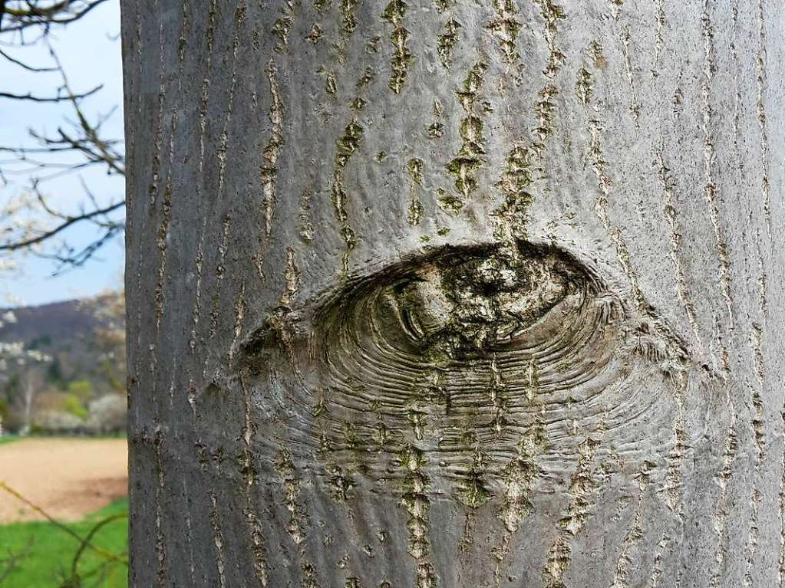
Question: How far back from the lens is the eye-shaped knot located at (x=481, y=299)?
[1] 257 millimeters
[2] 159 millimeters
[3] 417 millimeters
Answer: 3

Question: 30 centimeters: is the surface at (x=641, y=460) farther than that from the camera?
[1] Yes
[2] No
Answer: 1

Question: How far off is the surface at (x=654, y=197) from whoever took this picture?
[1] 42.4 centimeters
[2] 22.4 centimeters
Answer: 1

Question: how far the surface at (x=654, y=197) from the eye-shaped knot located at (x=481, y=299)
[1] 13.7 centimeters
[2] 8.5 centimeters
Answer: 2

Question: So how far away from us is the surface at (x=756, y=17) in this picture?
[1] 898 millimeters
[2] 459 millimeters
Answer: 2

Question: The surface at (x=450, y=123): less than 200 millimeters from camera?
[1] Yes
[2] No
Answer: 2

